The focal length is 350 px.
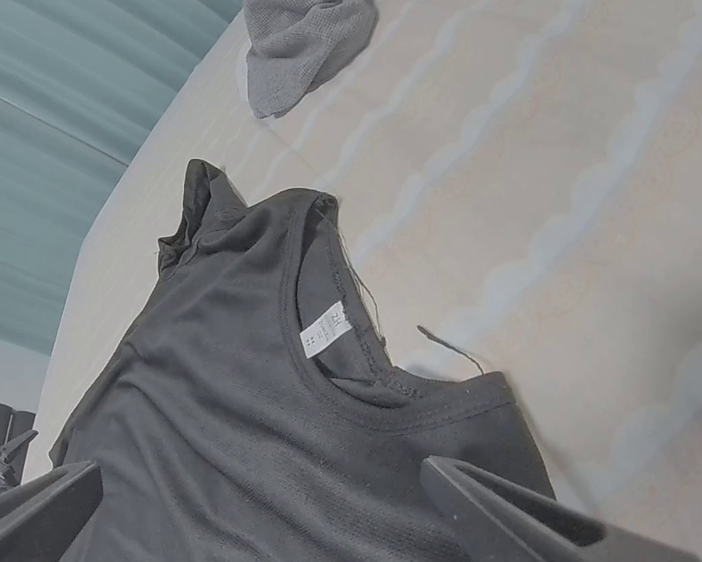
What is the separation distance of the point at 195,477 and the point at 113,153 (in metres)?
1.649

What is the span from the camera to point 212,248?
0.296 m

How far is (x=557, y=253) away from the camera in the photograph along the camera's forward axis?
14.2 centimetres

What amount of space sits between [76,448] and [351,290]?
45.1cm

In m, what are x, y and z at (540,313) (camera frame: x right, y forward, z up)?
(0.076, 0.138, -0.012)

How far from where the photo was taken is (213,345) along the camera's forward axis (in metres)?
0.250

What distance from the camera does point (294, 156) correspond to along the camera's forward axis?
297mm

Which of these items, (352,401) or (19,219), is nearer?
(352,401)

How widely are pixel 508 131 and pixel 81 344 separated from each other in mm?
738

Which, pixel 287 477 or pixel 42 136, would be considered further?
pixel 42 136

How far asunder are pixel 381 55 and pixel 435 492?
1.015 ft

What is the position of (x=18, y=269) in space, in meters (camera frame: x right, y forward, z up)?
(-1.850, 1.416, 0.083)

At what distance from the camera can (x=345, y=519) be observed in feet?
0.442

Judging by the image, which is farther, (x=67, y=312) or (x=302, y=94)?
(x=67, y=312)

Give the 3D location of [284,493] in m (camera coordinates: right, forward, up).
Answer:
(-0.028, 0.157, -0.106)

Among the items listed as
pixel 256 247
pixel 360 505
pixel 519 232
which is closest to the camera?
pixel 360 505

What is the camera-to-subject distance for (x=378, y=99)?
0.837 ft

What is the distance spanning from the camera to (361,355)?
0.177 meters

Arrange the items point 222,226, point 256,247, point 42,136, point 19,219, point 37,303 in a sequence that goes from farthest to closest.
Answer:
point 37,303 → point 19,219 → point 42,136 → point 222,226 → point 256,247

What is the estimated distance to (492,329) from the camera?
5.79 inches

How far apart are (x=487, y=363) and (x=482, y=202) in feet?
0.250

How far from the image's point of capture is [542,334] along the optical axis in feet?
0.440

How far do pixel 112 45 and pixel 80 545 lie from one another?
161.6 cm
